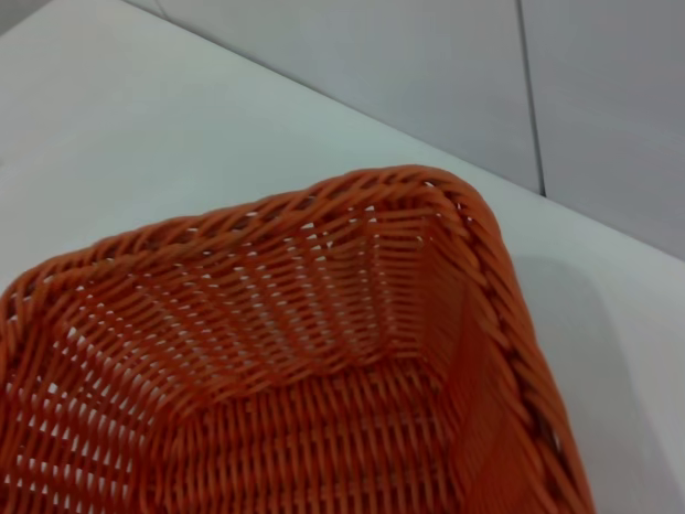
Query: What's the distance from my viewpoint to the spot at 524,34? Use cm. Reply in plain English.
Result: The spot at 524,34 lies at roughly 28.4 centimeters from the camera.
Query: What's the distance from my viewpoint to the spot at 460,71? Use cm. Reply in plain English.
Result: The spot at 460,71 lies at roughly 33.5 centimeters from the camera.
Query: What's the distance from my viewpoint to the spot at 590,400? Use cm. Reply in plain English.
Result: The spot at 590,400 lies at roughly 29.4 centimeters from the camera.
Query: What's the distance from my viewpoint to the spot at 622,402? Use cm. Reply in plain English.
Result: The spot at 622,402 lies at roughly 28.9 centimeters from the camera.
